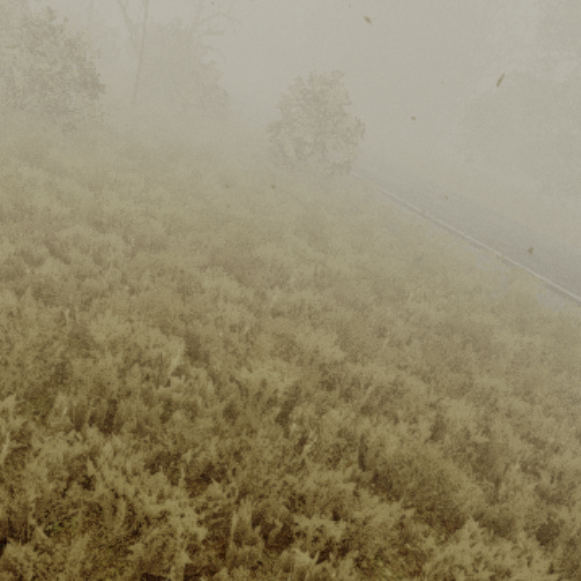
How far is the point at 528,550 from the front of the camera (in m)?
4.65

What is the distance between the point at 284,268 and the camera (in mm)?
9389

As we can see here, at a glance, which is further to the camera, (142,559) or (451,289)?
(451,289)

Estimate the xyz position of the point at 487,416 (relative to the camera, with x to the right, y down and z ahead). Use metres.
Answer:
(2.56, 1.67, 7.00)

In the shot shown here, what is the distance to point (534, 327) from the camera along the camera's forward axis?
9.87 meters

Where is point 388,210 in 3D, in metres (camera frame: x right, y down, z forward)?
(2.97, -2.44, 16.66)

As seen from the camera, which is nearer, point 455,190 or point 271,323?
point 271,323

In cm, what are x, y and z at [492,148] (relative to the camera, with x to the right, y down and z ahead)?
(1074, -755, 2971)

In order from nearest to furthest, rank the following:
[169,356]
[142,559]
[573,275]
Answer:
1. [142,559]
2. [169,356]
3. [573,275]

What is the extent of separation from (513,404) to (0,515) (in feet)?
18.8

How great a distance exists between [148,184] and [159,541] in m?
8.55

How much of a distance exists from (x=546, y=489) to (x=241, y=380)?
358cm

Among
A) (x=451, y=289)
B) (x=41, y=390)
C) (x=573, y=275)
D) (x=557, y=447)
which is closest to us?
(x=41, y=390)

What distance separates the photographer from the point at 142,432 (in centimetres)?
469

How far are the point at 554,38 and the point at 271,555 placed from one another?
29.4 m

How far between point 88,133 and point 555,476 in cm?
1153

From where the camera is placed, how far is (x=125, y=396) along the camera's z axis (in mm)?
4923

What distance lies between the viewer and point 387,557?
172 inches

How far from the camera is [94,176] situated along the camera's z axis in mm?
9757

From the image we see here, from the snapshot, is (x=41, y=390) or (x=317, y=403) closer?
(x=41, y=390)

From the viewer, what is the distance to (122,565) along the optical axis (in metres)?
3.51

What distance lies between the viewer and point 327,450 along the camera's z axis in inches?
203

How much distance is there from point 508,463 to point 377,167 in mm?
19409
